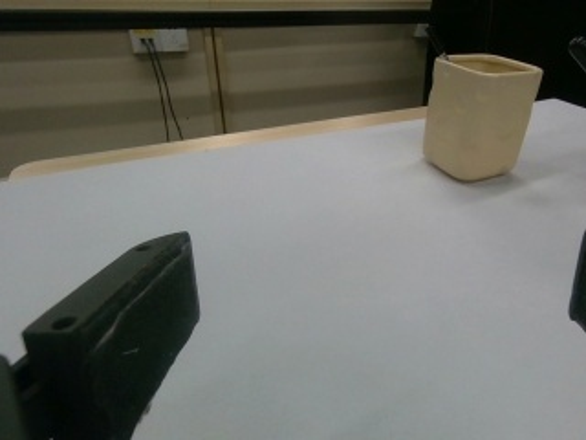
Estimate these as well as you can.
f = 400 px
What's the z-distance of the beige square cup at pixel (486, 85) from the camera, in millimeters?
346 mm.
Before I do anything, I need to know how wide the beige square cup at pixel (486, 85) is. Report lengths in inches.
3.7 in.
